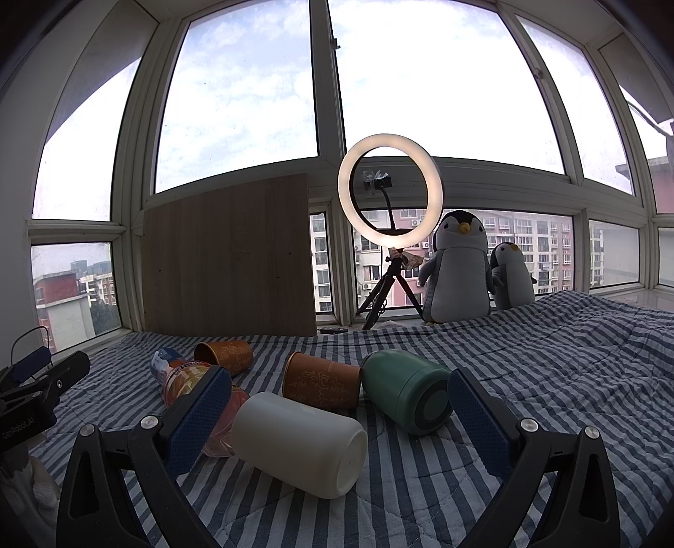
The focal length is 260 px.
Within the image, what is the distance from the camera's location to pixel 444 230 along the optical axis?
0.595 meters

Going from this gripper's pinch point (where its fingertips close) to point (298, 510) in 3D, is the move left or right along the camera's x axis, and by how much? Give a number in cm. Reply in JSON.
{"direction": "left", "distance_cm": 3.2}

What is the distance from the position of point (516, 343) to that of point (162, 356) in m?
0.611

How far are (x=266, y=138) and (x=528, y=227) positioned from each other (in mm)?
867

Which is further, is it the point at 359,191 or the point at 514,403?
the point at 359,191

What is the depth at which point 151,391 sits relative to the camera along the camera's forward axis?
319 millimetres

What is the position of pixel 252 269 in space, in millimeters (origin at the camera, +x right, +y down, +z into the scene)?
(-212, -54, 612)

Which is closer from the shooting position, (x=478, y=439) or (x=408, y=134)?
(x=478, y=439)

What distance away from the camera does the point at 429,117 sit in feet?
2.063

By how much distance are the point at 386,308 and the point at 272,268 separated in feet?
1.087

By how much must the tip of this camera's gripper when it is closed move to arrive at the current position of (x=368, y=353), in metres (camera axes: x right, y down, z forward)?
(0.052, 0.077, 0.334)

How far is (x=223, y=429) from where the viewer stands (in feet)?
0.666

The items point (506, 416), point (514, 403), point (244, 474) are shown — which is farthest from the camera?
point (514, 403)

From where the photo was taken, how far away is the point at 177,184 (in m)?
0.668

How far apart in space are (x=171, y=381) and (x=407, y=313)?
595mm

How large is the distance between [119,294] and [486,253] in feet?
3.741

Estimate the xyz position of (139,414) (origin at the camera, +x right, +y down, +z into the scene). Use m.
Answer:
(-0.278, 0.171, 0.251)

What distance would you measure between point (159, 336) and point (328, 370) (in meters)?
0.559

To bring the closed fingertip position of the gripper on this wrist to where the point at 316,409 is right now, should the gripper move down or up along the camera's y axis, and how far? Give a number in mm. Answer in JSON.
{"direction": "down", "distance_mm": 59}

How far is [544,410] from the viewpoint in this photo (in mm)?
205

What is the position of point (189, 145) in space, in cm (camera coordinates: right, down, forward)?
(-48.7, -47.6, 64.4)

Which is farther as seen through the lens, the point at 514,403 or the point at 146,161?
the point at 146,161

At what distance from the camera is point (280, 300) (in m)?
0.610

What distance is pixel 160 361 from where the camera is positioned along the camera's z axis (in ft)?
1.028

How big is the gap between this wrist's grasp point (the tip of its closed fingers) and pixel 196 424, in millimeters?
77

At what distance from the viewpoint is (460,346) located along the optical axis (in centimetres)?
43.5

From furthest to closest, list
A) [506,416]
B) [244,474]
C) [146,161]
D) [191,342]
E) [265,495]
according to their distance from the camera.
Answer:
[146,161] → [191,342] → [244,474] → [265,495] → [506,416]
